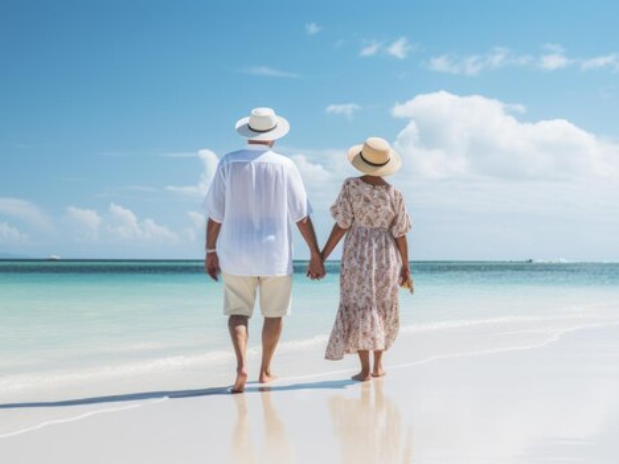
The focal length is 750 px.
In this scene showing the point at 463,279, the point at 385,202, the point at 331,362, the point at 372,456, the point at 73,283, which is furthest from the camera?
the point at 463,279

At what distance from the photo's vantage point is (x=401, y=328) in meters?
10.1

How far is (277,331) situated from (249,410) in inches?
35.6

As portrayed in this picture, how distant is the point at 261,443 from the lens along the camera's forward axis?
3.60 m

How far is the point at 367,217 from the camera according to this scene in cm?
540

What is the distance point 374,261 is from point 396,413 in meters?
1.47

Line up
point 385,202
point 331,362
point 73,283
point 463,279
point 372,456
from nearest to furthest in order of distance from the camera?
point 372,456
point 385,202
point 331,362
point 73,283
point 463,279

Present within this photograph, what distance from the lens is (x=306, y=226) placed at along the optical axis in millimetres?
5116

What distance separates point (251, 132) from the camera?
5046 mm

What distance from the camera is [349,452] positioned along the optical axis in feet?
11.2

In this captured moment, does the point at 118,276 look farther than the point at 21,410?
Yes

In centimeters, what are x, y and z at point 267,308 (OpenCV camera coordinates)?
(-28, 52, 515)

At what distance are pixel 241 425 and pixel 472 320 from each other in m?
7.96

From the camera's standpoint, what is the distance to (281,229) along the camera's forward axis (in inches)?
197

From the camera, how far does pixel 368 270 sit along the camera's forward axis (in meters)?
5.42

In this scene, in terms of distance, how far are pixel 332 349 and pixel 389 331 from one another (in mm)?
451

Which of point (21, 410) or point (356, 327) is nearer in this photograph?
point (21, 410)

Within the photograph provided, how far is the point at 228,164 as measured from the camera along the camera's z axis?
5006mm

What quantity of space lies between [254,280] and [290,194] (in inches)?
24.6

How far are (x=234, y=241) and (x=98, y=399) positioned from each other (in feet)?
4.32

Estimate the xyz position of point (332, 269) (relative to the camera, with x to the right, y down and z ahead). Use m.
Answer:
(2.00, 3.19, 64.85)

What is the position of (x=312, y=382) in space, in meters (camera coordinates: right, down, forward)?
(0.02, 1.09, 5.43)

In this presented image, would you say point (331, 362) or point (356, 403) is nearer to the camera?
point (356, 403)
